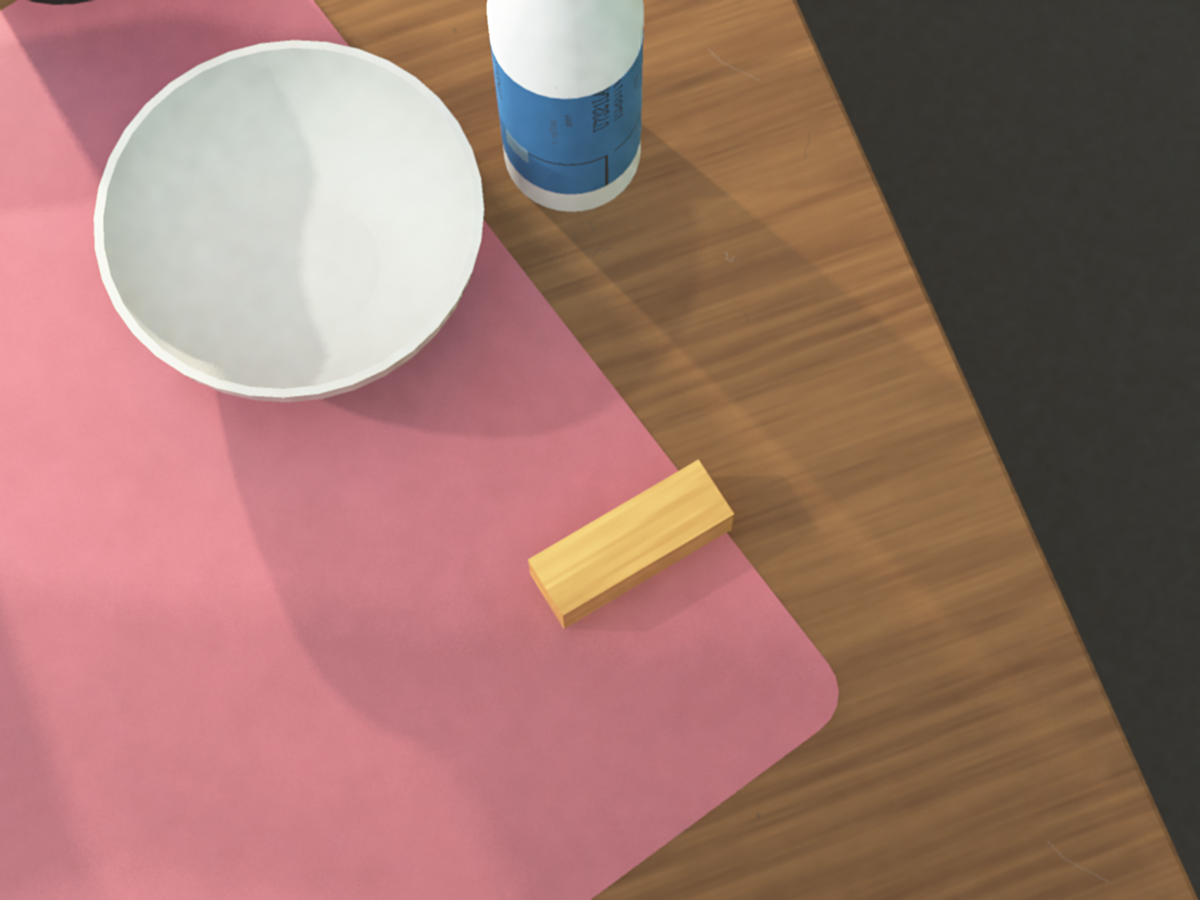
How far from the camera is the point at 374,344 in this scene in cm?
74.3

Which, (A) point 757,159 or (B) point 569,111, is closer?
(B) point 569,111

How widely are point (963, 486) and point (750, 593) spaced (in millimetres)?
86

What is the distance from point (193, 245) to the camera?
2.480 feet

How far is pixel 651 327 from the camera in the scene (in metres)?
0.756

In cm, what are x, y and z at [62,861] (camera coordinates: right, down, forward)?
(-18.2, 13.9, 69.7)

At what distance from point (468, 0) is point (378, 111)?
75 mm

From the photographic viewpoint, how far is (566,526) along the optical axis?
732mm

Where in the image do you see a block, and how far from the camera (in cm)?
(631,543), 70.9 cm

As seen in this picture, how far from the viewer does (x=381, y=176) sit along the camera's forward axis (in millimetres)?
763

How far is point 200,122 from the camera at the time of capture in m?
0.748

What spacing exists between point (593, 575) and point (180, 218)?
203 mm

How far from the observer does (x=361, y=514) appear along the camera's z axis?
734 millimetres

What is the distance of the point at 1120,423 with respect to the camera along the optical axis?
147.2 centimetres

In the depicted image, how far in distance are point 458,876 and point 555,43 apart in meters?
0.278

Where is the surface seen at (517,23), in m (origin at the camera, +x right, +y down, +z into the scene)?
(-0.027, -0.137, 0.663)

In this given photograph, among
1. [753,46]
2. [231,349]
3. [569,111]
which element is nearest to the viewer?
[569,111]
